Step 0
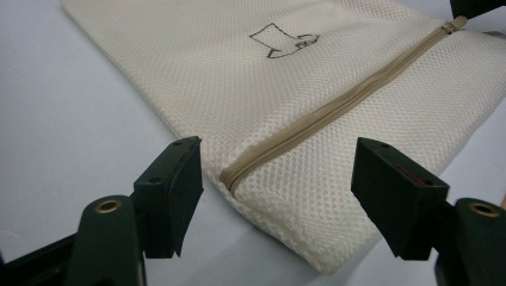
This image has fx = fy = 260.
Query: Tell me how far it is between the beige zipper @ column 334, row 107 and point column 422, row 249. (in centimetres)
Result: Around 12.5 cm
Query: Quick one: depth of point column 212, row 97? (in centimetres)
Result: Around 19.3 cm
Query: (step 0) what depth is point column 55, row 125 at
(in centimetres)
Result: Around 17.2 cm
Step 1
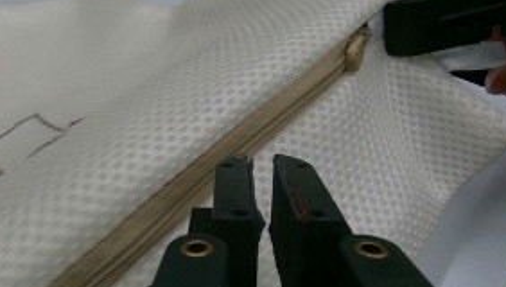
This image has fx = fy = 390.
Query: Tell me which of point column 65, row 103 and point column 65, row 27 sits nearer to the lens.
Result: Point column 65, row 103
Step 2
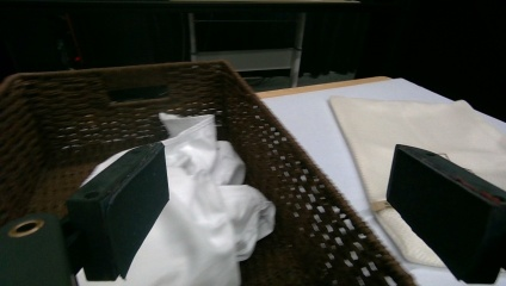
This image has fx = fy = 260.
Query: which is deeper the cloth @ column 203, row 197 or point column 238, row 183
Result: Point column 238, row 183
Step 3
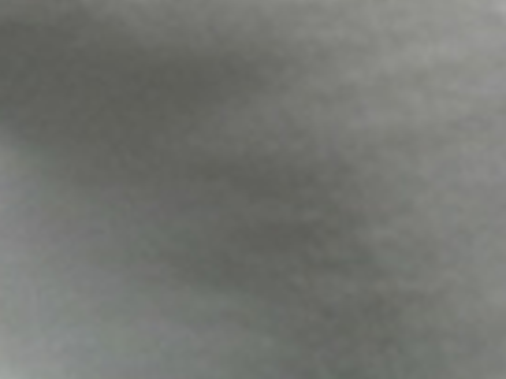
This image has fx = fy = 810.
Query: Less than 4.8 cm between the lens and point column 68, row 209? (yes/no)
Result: No
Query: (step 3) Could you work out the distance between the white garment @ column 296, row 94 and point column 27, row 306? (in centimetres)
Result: Around 2.7 cm
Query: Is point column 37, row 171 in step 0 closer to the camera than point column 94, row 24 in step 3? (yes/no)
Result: No
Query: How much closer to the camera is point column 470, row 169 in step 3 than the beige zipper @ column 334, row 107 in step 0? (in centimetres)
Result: 12.3 cm
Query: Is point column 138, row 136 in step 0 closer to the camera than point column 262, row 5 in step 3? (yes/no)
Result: No
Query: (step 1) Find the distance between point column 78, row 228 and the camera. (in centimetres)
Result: Around 9.0 cm
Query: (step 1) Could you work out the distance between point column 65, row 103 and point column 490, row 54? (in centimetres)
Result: Around 22.0 cm
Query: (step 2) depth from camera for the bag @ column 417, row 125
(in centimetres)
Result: Around 48.7 cm
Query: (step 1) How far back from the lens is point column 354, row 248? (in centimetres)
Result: Around 7.0 cm
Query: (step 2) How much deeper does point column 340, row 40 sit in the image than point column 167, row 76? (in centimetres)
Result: Around 198.6 cm
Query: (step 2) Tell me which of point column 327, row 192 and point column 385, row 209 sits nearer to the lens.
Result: Point column 327, row 192
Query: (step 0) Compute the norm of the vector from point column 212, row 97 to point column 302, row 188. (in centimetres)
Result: Around 10.0 cm
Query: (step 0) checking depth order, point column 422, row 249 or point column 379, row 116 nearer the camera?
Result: Point column 422, row 249
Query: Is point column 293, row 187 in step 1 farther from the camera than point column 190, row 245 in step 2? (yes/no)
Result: No
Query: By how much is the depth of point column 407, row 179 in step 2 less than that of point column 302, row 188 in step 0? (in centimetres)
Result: 4.9 cm
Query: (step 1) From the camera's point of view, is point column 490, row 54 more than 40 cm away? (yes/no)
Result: No
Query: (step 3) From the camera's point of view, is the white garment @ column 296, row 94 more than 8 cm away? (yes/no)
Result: No
